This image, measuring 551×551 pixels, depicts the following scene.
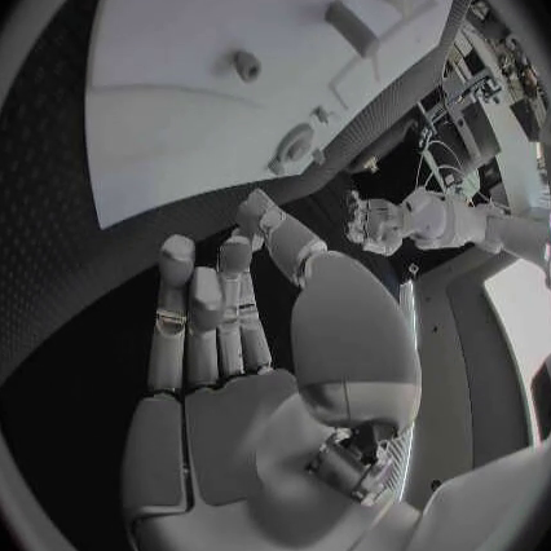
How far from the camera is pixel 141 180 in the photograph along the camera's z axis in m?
0.11

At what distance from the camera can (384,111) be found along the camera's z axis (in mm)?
330

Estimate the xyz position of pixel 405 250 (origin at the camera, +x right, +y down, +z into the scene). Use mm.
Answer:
(2144, -322, 2394)

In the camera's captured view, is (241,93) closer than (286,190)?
Yes

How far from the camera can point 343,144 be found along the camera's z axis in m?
0.40

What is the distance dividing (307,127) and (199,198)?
0.16 m

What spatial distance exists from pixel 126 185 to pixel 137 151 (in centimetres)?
2.8

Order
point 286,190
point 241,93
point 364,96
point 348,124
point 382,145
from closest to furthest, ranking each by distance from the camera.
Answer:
point 241,93
point 364,96
point 348,124
point 286,190
point 382,145

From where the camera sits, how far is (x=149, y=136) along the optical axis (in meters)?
0.08

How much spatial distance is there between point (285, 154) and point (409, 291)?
3.10m

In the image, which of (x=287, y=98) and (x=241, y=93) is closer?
(x=241, y=93)

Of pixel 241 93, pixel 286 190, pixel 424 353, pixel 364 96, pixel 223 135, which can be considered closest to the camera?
pixel 241 93

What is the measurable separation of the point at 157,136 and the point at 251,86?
0.232 feet

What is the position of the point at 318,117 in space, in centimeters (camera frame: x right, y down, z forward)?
(5.7, -16.6, 18.7)

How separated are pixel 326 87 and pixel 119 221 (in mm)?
248

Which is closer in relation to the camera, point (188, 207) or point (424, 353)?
point (188, 207)

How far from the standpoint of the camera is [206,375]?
0.09 meters

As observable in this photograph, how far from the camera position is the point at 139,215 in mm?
142

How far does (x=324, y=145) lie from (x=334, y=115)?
96mm

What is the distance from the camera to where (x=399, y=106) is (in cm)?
34.1

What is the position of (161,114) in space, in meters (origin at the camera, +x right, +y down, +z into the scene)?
(-0.071, -0.080, 0.076)

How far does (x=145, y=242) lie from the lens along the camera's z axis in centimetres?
18.9

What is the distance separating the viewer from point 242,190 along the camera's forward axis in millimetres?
281
